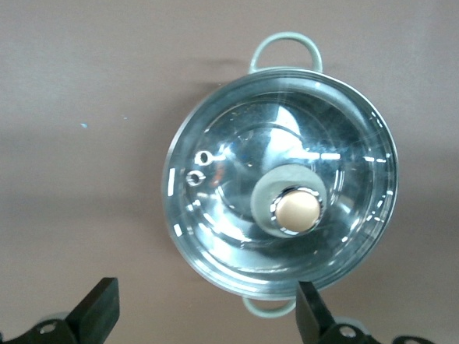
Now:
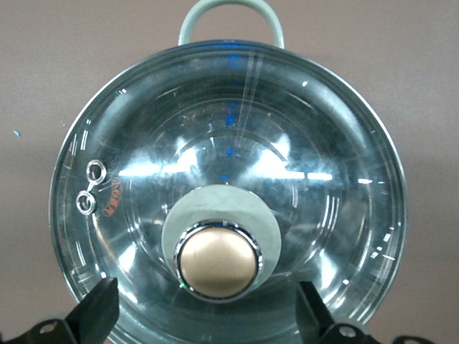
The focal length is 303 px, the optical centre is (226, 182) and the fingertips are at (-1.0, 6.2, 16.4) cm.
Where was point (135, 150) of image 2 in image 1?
[217, 141]
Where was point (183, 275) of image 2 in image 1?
[277, 221]
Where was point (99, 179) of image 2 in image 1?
[206, 163]
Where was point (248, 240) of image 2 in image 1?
[315, 198]
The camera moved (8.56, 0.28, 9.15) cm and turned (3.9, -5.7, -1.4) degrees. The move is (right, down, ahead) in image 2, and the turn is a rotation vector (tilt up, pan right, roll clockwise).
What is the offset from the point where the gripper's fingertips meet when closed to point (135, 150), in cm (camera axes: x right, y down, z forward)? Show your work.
Match in image 1: (217, 141)
Lens distortion: small
With the camera's turn undone = (217, 141) rotated by (-3.9, 5.7, 1.4) degrees = (248, 162)
Disparity in x = 248 − 135 = 113 px
Pixels from centre = 248 − 226 = 22 px
Depth = (focal length × move right − pixels from centre × move ahead) / disparity = (303 × 8.56 − 22 × 9.15) / 113 = (2593.68 − 201.3) / 113 = 2392.38 / 113 = 21.2 cm
Right of the camera = (x − centre x) × depth / focal length = (135 − 226) × 21.2 / 303 = -6.4 cm
Down from the camera = (y − centre y) × depth / focal length = (150 − 182) × 21.2 / 303 = -2.2 cm
Offset = (right, down, depth) − fingertips = (-6.4, -2.2, 21.2) − (-1.0, 6.2, 16.4) = (-5.4, -8.4, 4.8) cm
Would the fingertips close on that exact spot? no
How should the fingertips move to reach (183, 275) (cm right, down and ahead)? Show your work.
Match in image 1: (277, 221)
Lens distortion: small
With the camera's turn undone = (277, 221) rotated by (-3.9, 5.7, 1.4) degrees = (308, 245)
Disparity in x = 308 − 183 = 125 px
Pixels from centre = 308 − 226 = 82 px
Depth = (focal length × move right − pixels from centre × move ahead) / disparity = (303 × 8.56 − 82 × 9.15) / 125 = (2593.68 − 750.3) / 125 = 1843.38 / 125 = 14.7 cm
Right of the camera = (x − centre x) × depth / focal length = (183 − 226) × 14.7 / 303 = -2.1 cm
Down from the camera = (y − centre y) × depth / focal length = (275 − 182) × 14.7 / 303 = 4.5 cm
Offset = (right, down, depth) − fingertips = (-2.1, 4.5, 14.7) − (-1.0, 6.2, 16.4) = (-1.1, -1.7, -1.7) cm
Would the fingertips close on that exact spot? no
